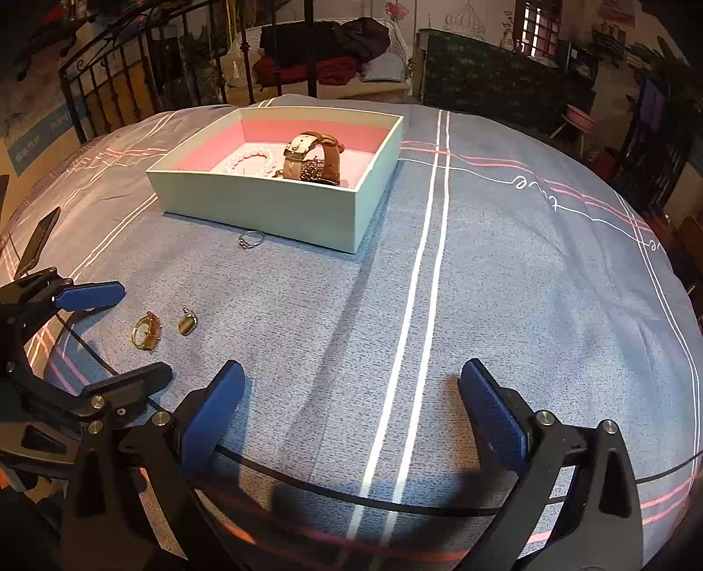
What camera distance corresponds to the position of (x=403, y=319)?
0.144 meters

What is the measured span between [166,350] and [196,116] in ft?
1.831

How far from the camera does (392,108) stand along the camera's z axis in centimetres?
38.0

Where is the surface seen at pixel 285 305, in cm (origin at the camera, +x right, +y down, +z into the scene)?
(-3.6, 1.2, 14.8)

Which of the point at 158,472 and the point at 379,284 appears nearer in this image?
the point at 158,472

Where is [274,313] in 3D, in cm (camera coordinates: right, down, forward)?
(-4.2, 1.7, 14.4)

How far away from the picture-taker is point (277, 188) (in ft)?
0.495

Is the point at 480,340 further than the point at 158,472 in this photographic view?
Yes

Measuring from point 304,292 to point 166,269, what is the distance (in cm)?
11.0

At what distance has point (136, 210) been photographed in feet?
0.758

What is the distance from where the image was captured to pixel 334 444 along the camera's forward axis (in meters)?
0.100

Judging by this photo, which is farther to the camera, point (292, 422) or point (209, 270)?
point (209, 270)

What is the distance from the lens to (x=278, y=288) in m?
0.156

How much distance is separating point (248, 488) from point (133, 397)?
0.068 meters

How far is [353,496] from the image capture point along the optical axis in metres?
0.082

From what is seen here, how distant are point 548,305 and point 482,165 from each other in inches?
7.15

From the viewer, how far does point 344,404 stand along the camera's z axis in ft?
0.371
